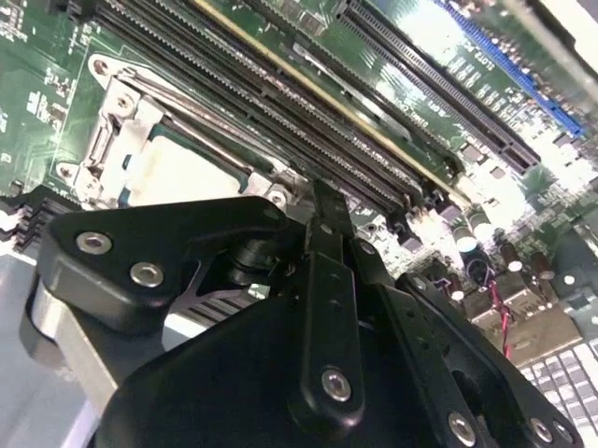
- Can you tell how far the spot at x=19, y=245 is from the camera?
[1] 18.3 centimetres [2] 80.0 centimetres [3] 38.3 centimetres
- 1
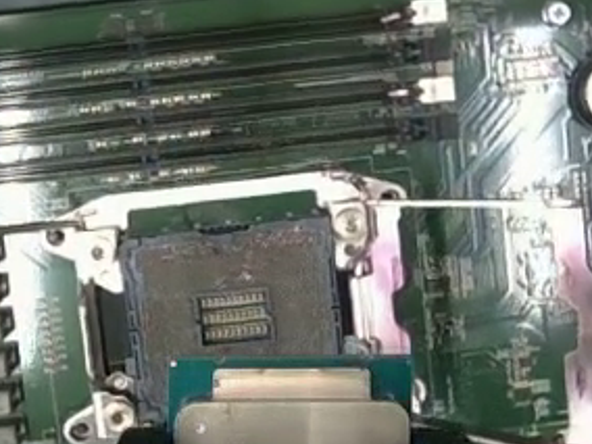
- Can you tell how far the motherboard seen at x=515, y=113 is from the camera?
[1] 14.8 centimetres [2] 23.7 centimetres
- 2
